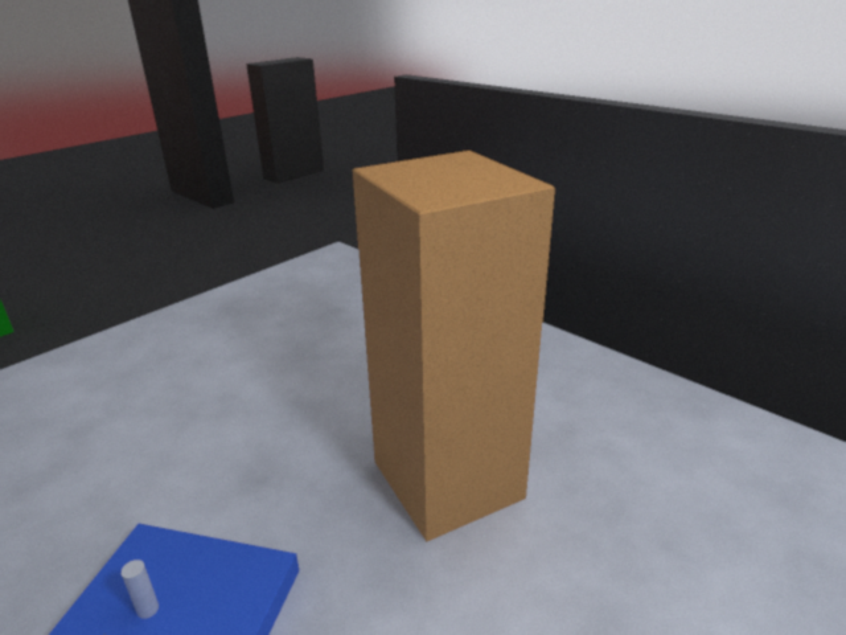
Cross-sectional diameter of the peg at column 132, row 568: 0.010 m
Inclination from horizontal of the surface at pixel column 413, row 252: 90 degrees
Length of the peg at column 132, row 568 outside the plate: 0.029 m
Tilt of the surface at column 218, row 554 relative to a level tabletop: 0 degrees
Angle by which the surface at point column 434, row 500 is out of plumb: 0 degrees
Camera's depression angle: 30 degrees
